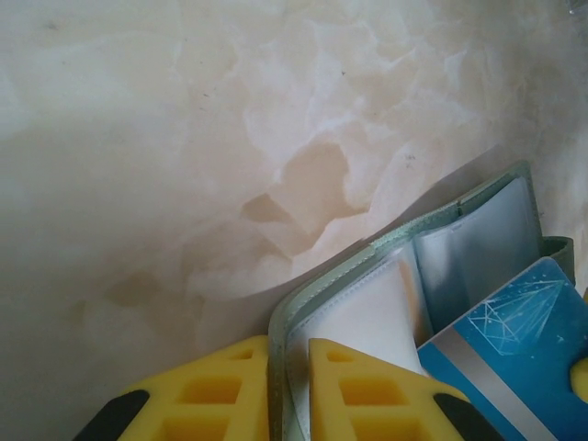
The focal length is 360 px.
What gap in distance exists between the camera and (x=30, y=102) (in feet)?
0.219

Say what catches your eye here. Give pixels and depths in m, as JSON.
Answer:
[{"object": "card holder", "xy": [478, 230], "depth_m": 0.147}, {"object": "blue credit card", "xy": [514, 349], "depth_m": 0.124}]

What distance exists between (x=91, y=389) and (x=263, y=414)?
3.5 cm

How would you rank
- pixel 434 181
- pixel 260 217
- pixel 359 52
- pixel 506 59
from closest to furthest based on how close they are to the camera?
pixel 260 217
pixel 359 52
pixel 434 181
pixel 506 59

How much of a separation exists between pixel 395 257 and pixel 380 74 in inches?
2.47

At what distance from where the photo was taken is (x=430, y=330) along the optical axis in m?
0.133

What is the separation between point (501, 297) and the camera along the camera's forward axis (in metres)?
0.121

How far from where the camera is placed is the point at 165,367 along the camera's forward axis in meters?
0.081

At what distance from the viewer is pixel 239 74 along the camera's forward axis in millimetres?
92

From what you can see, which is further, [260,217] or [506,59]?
[506,59]

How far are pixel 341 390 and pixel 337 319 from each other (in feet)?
0.126

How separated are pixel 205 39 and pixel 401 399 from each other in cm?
8.9

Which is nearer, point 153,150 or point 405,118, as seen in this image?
point 153,150

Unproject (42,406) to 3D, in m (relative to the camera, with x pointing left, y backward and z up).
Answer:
(0.046, -0.068, -0.035)

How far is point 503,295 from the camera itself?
121 mm

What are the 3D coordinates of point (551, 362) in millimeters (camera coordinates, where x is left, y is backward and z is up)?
(-94, -128, -50)

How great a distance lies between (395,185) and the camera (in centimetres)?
12.7

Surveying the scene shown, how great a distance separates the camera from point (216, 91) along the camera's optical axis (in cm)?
8.8
